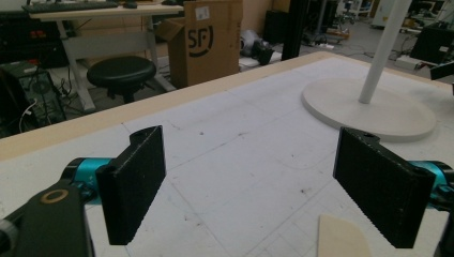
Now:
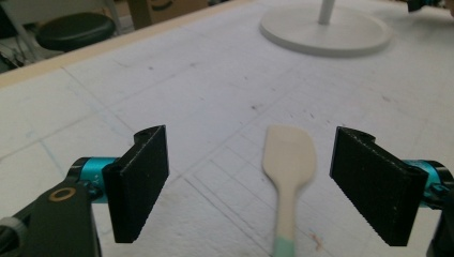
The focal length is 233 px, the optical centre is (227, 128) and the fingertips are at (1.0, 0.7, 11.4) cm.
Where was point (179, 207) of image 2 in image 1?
out of view
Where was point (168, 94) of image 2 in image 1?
[219, 165]
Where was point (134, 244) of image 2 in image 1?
out of view
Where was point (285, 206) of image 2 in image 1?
out of view
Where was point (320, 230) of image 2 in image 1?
out of view
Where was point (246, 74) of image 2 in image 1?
[293, 151]
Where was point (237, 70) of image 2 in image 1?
[283, 145]
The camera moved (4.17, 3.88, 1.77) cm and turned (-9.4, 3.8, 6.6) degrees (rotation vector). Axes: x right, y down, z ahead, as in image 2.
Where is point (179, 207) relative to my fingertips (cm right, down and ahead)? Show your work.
In image 1: out of view, so can't triangulate
Depth: about 16.4 cm
Right of the camera = (x - centre x) * depth / focal length = (179 - 227) * 16.4 / 233 = -3.4 cm
Down from the camera = (y - centre y) * depth / focal length = (207 - 128) * 16.4 / 233 = 5.6 cm
Offset = (right, down, depth) - fingertips = (-3.4, 5.6, 16.4) - (1.0, 0.7, 11.4) = (-4.4, 4.9, 5.0) cm
If I closed now, would that point be between the fingertips? no
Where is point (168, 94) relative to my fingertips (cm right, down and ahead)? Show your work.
In image 1: (219, 165)
Lens distortion: small
Corrected for the turn = (219, 165) rotated by (9.4, -3.8, -6.6) degrees = (206, 128)
Shift in x = 206 - 168 = 38 px
Pixels from centre = 206 - 227 = -21 px
Depth = (focal length * move right - pixels from centre * move ahead) / shift = (233 * 4.17 - (-21) * 1.77) / 38 = (971.61 - (-37.17)) / 38 = 1008.78 / 38 = 26.5 cm
Right of the camera = (x - centre x) * depth / focal length = (168 - 227) * 26.5 / 233 = -6.7 cm
Down from the camera = (y - centre y) * depth / focal length = (94 - 128) * 26.5 / 233 = -3.9 cm
Offset = (right, down, depth) - fingertips = (-6.7, -3.9, 26.5) - (1.0, 0.7, 11.4) = (-7.7, -4.6, 15.1) cm
If I closed now, would that point be between the fingertips? no
